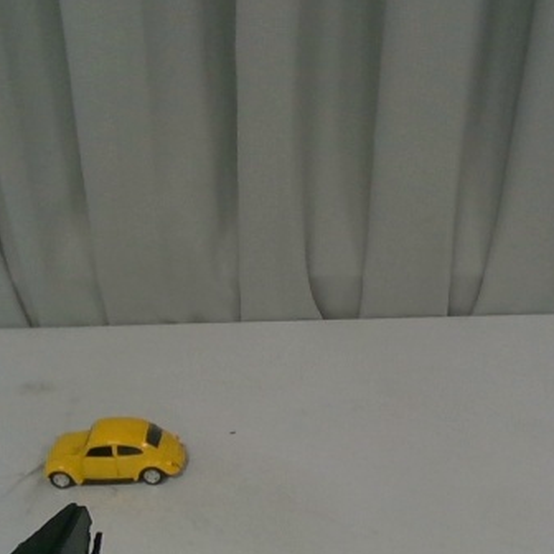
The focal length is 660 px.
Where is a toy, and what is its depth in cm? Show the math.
Position in the image: (122, 447)
Endpoints: (49, 454), (186, 448)
Apparent size = sqrt((186 - 49)**2 + (454 - 448)**2) = 137 px
Actual size ~ 9.9 cm
Distance from the camera = focal length * actual size / apparent size = 660 * 9.9 / 137 = 47.7 cm
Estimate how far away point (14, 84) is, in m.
0.544
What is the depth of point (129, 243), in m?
0.623
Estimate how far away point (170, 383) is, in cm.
60.6
